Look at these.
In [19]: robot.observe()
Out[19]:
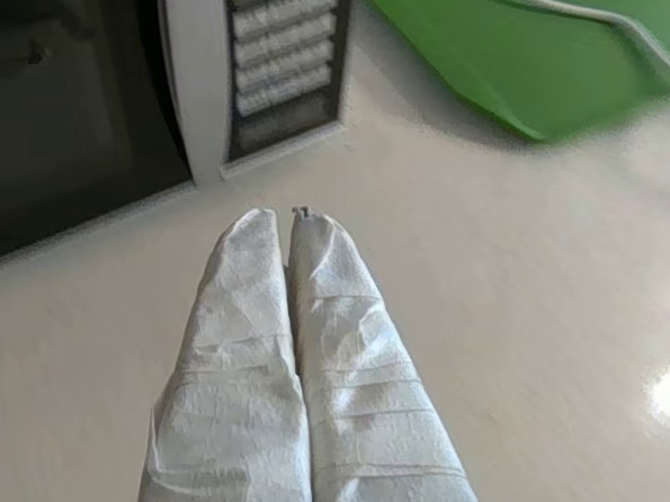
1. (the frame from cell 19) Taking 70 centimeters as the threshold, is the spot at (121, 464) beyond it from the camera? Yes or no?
No
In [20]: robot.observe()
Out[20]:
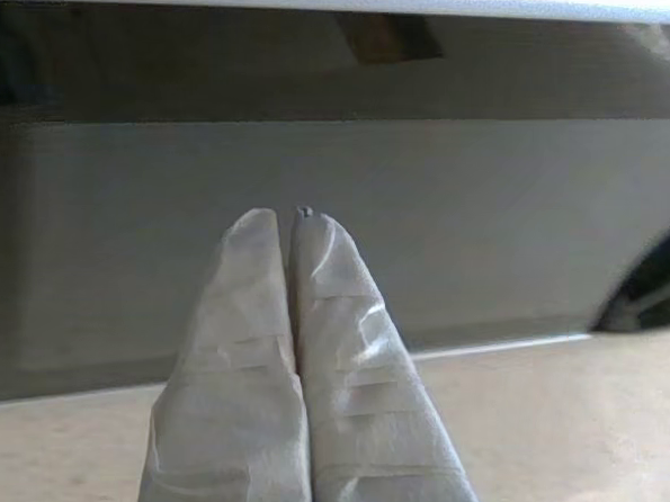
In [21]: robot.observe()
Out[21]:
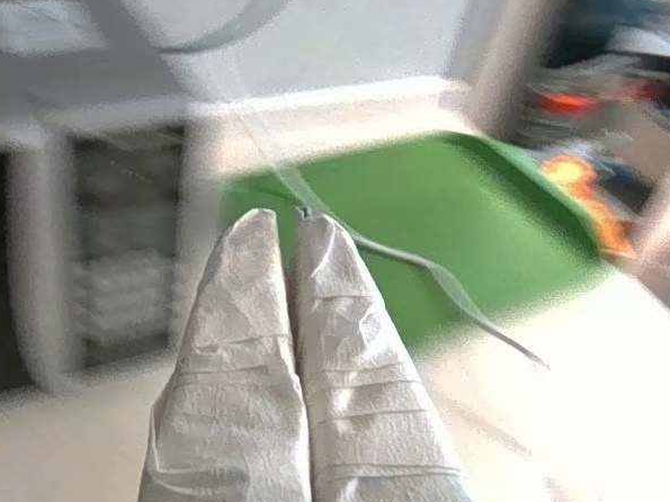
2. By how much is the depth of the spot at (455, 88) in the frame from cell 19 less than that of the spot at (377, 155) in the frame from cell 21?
32.0 centimeters
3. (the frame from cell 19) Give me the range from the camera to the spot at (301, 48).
44.3 centimeters
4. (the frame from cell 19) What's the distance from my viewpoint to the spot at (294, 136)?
50.5 centimeters
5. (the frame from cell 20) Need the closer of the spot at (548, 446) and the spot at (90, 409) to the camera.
The spot at (90, 409)
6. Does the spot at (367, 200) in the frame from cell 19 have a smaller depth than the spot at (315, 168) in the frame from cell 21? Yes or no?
Yes
